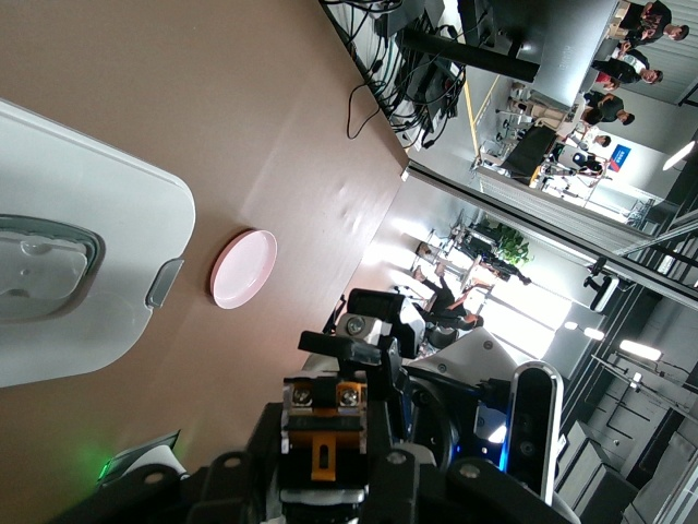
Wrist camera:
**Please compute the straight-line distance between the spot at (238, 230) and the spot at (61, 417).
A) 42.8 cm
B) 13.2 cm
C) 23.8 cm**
A

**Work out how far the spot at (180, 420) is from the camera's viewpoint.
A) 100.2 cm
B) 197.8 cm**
A

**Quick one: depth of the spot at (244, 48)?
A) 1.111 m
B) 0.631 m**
B

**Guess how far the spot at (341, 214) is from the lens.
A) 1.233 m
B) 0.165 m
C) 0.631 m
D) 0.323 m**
A

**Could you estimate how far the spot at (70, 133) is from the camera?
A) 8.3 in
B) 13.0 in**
B

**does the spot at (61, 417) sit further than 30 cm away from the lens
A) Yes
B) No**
A

